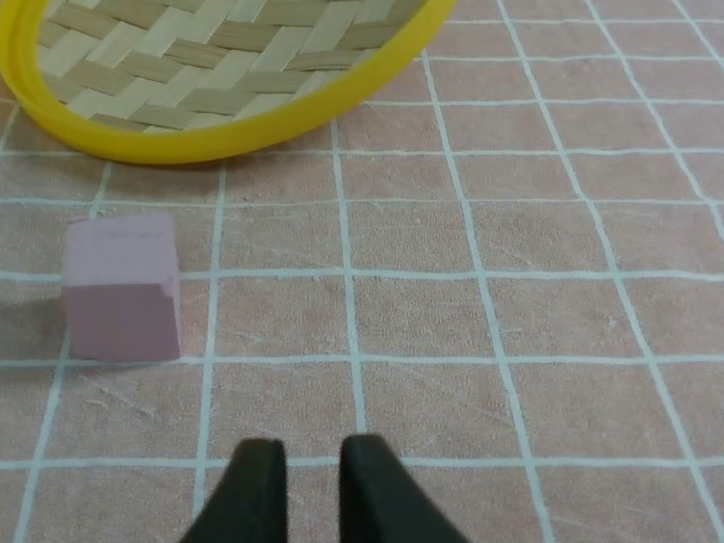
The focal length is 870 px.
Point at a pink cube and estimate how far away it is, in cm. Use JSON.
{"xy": [121, 259], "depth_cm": 27.2}
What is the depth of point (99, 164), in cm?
36.8
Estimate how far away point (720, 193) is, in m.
0.35
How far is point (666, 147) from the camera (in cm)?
37.8
